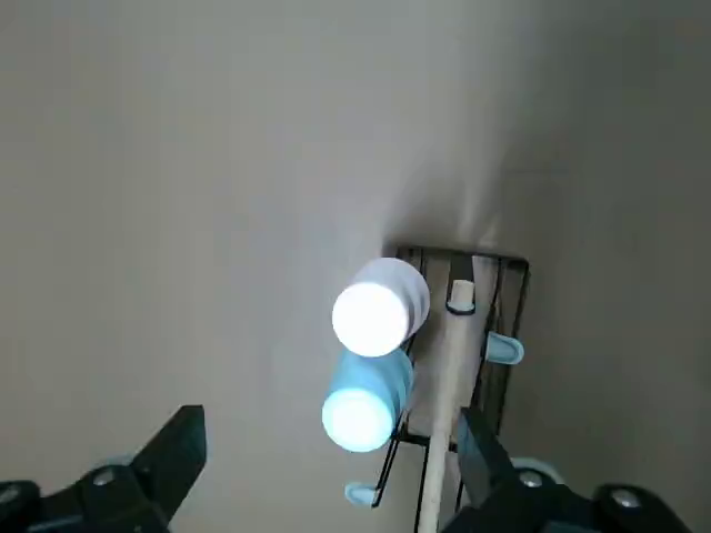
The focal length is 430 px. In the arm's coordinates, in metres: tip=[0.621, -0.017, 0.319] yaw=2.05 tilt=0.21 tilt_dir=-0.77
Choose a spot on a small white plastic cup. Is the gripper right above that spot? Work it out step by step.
Small white plastic cup: pixel (381, 310)
Where the gripper would land: (393, 301)
Gap right in the image ≈ -0.009 m
Gap up in the image ≈ -0.006 m
Image right, in the arm's axes = (cos(yaw), sin(yaw)) = (cos(2.05), sin(2.05)) = (-0.461, 0.887)
Image up, in the arm's axes = (-sin(yaw), cos(yaw)) = (-0.887, -0.461)
Move = gap right · image right + gap up · image up = -0.009 · (-0.461, 0.887) + (-0.006) · (-0.887, -0.461) = (0.009, -0.005) m
New position = tip + move = (0.621, -0.017) + (0.009, -0.005) = (0.630, -0.022) m
Distance to move = √(0.009² + (-0.005)²) = 0.010 m
Lined up (within 0.02 m)? 0.010 < 0.02, so yes
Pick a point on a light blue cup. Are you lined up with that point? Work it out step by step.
Light blue cup: pixel (367, 399)
Where the gripper would land: (393, 301)
Gap right in the image ≈ -0.020 m
Gap up in the image ≈ -0.077 m
Image right, in the arm's axes = (cos(yaw), sin(yaw)) = (cos(2.05), sin(2.05)) = (-0.461, 0.887)
Image up, in the arm's axes = (-sin(yaw), cos(yaw)) = (-0.887, -0.461)
Move = gap right · image right + gap up · image up = -0.020 · (-0.461, 0.887) + (-0.077) · (-0.887, -0.461) = (0.078, 0.018) m
New position = tip + move = (0.621, -0.017) + (0.078, 0.018) = (0.699, 0.001) m
Distance to move = √(0.078² + 0.018²) = 0.080 m
Lined up (within 0.02 m)? 0.080 ≥ 0.02, so no
